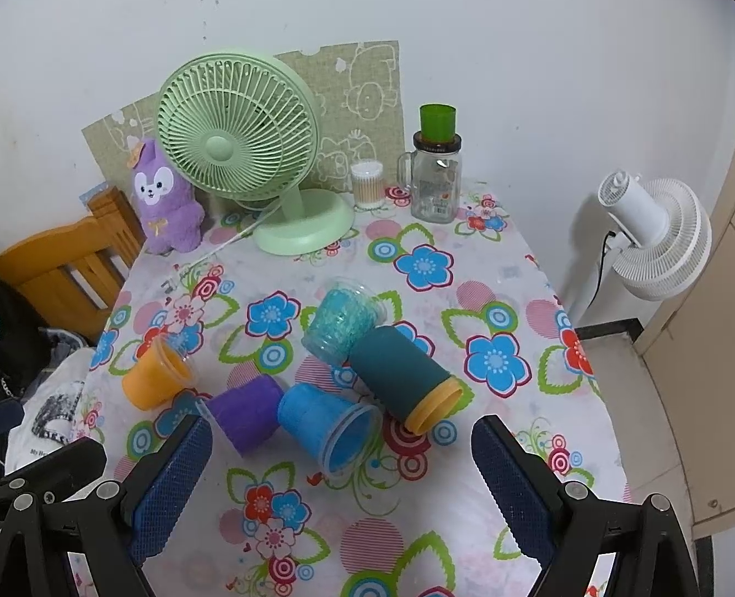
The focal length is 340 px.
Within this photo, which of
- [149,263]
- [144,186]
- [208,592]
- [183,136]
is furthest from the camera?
[149,263]

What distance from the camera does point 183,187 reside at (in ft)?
1.65

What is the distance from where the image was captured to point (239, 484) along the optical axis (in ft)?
0.95

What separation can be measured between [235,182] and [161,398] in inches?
11.06

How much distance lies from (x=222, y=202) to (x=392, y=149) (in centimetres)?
34.5

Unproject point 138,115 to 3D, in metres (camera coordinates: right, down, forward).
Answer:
(-0.400, -0.344, 0.445)

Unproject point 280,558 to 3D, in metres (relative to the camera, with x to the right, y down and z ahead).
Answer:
(-0.077, 0.240, 0.240)

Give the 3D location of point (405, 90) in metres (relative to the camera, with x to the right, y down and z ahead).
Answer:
(0.071, -0.356, 0.502)

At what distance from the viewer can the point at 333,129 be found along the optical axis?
54.5 cm

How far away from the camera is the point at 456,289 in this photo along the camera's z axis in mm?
444

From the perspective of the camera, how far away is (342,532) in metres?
0.26

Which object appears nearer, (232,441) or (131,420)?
(232,441)

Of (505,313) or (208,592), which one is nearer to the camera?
(208,592)

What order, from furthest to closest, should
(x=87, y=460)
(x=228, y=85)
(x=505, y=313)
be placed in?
1. (x=505, y=313)
2. (x=228, y=85)
3. (x=87, y=460)

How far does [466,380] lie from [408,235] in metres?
0.26

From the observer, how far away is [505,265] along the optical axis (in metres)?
0.47

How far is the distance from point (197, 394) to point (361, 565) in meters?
0.27

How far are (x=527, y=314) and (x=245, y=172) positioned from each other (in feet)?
1.29

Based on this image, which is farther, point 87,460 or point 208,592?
point 208,592

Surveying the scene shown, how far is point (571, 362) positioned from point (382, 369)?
23.7 centimetres

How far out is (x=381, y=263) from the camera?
48.9 cm

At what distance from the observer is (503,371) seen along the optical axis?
1.170 ft

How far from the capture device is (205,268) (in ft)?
1.71
